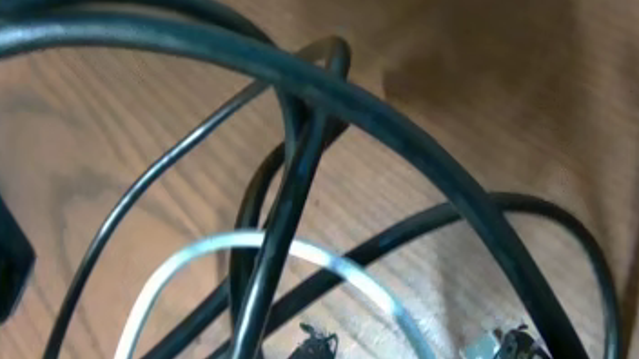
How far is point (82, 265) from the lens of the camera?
0.946ft

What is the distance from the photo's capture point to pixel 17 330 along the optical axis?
1.023ft

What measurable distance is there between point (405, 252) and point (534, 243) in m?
0.044

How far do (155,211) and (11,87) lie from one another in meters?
0.142

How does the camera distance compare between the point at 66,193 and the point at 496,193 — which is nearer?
the point at 496,193

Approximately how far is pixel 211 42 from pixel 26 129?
29.4cm

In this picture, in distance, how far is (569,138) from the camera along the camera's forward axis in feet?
0.572

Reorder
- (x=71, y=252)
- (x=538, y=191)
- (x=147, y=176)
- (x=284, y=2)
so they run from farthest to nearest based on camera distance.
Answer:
(x=71, y=252), (x=147, y=176), (x=284, y=2), (x=538, y=191)

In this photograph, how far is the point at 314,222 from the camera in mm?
223

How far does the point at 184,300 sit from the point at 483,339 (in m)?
0.131

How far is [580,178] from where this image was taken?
0.559ft

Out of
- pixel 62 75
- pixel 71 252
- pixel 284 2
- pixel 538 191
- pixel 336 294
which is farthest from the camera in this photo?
pixel 62 75

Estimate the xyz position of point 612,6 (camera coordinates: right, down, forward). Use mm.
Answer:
(92, -55, 173)

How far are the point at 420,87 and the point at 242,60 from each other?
137mm

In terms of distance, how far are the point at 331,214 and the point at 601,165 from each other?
9.7 centimetres

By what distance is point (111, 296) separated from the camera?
277 mm

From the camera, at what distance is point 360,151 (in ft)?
0.711

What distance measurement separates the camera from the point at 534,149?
180 millimetres

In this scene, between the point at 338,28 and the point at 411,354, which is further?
the point at 338,28

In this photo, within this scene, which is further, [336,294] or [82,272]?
[82,272]

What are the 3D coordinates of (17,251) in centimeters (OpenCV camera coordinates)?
(-4.4, 1.1, 9.5)

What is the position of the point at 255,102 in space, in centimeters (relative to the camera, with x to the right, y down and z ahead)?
(-2.5, -3.2, 24.9)

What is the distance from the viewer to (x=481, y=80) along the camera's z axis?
194 mm
